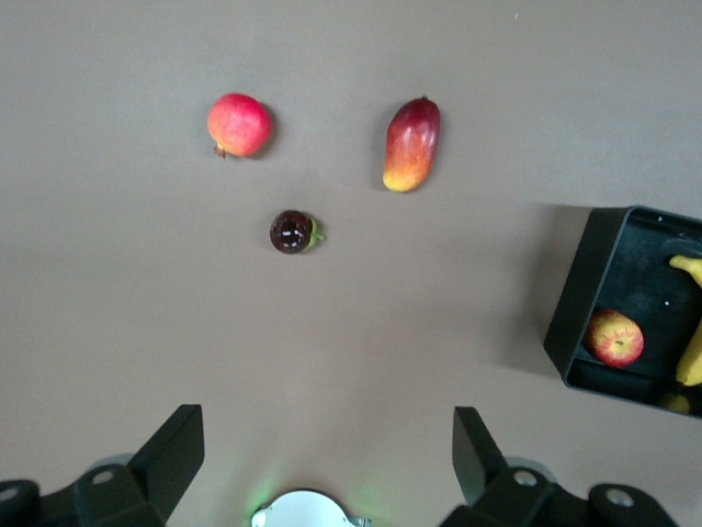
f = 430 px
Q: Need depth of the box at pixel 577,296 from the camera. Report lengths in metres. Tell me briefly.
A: Approximately 0.569 meters.
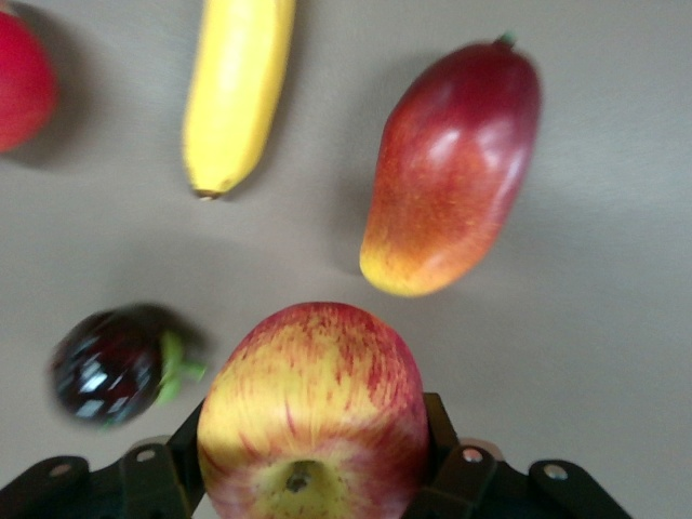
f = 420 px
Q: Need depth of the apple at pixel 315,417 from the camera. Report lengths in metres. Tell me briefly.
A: Approximately 0.105 meters.
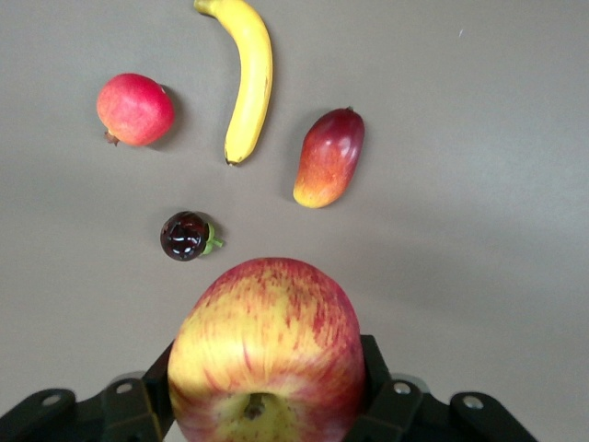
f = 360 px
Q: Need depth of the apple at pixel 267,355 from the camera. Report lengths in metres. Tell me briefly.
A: Approximately 0.103 meters.
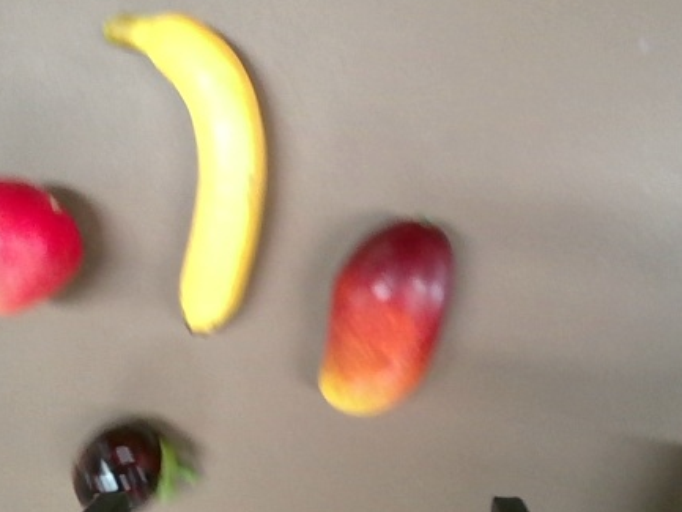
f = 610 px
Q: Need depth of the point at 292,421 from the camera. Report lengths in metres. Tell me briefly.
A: Approximately 0.406 meters.
